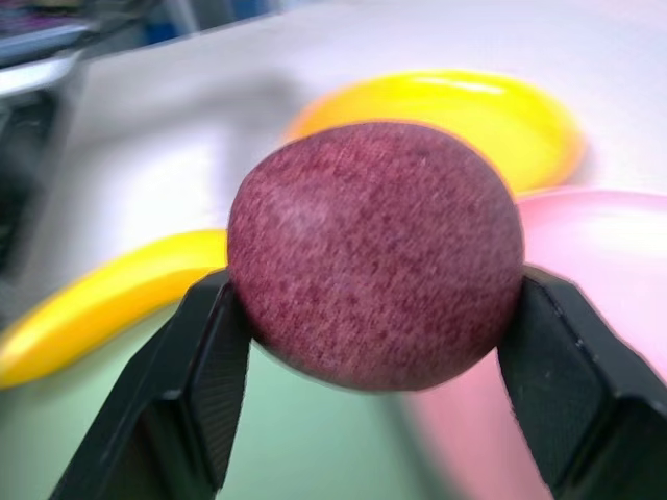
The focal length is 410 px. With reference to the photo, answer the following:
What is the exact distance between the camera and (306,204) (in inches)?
2.89

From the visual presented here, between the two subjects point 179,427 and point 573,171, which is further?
point 573,171

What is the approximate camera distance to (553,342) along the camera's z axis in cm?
6.9

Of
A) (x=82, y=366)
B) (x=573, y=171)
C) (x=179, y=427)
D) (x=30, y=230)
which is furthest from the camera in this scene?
(x=30, y=230)

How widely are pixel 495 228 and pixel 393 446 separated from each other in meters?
0.118

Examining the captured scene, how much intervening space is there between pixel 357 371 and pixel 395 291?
0.017 metres

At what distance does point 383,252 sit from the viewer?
7.1 cm

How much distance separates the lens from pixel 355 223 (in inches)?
2.80

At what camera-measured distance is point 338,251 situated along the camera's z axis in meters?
0.071

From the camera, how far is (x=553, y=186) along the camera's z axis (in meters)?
0.247

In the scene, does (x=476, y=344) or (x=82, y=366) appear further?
(x=82, y=366)

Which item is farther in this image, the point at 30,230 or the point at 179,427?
the point at 30,230

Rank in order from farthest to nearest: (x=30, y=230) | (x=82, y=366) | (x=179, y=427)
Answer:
(x=30, y=230)
(x=82, y=366)
(x=179, y=427)

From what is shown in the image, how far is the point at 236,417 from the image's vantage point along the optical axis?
0.076 metres

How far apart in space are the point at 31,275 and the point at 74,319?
113mm

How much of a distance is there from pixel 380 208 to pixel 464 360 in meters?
0.034

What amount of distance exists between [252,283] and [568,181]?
24.8 cm

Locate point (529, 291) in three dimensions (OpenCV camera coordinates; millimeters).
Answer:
(39, 8, 79)

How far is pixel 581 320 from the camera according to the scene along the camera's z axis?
6.8 centimetres

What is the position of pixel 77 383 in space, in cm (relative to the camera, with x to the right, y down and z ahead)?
(-12.8, 6.9, 20.8)

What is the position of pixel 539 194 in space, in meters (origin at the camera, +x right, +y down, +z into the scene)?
(0.117, -0.031, 0.224)

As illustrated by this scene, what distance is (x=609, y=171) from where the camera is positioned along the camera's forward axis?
0.850 feet

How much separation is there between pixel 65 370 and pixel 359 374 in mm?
205
